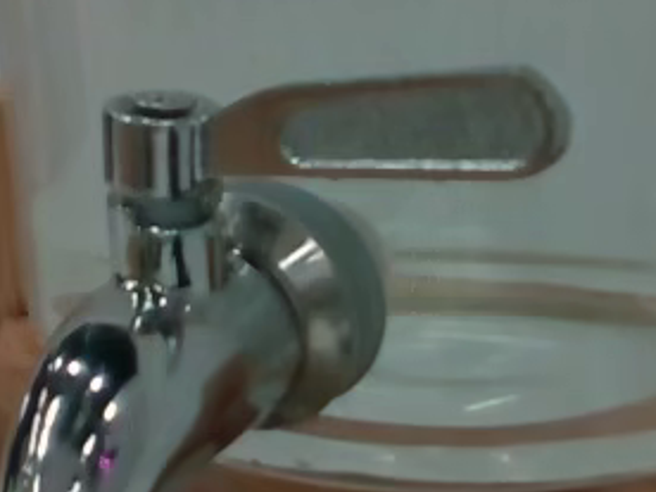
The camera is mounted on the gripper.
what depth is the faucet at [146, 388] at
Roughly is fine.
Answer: 168 mm
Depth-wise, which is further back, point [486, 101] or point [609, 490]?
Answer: point [609, 490]
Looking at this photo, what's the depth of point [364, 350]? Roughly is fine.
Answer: 196 mm
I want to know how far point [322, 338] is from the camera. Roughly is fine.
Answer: 191 mm
